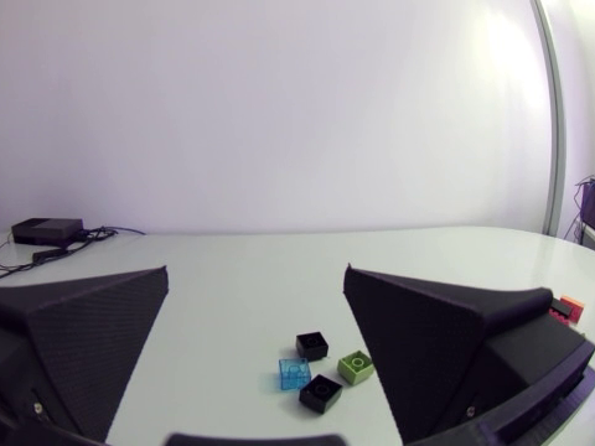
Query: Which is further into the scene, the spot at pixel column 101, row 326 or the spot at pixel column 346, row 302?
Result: The spot at pixel column 346, row 302 is the more distant one.
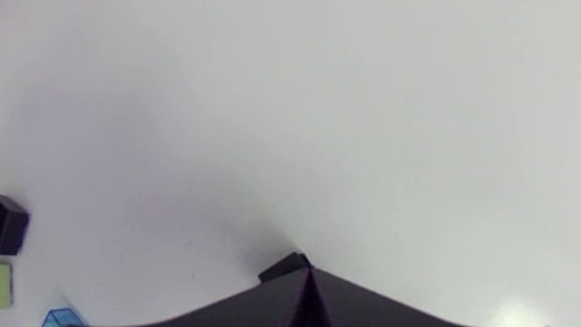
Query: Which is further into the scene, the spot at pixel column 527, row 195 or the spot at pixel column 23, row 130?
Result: The spot at pixel column 23, row 130 is the more distant one.
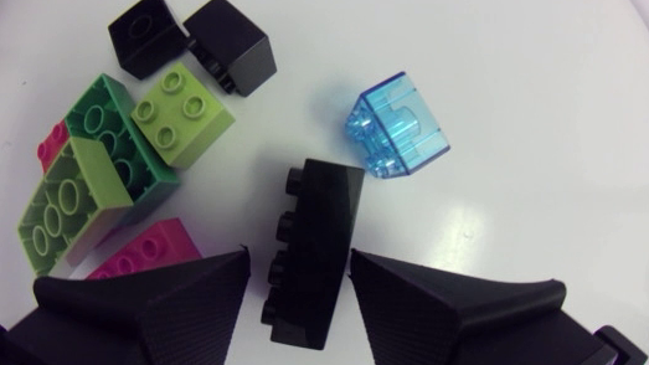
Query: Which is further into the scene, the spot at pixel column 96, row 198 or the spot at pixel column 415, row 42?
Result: The spot at pixel column 415, row 42 is the more distant one.
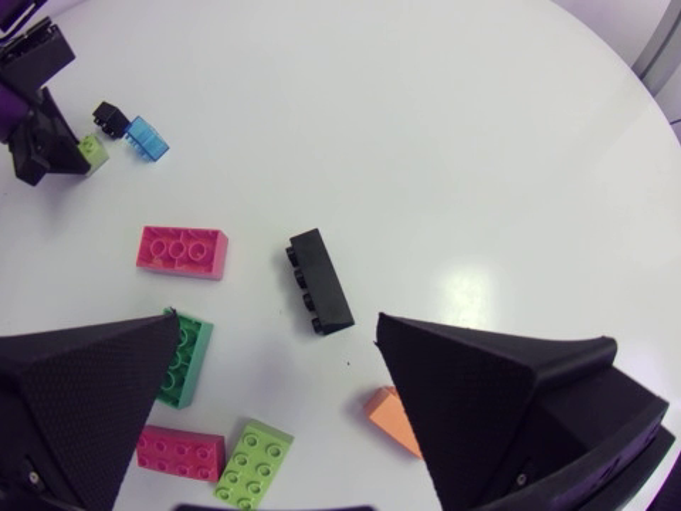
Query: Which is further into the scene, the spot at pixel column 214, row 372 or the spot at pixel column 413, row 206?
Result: The spot at pixel column 413, row 206 is the more distant one.
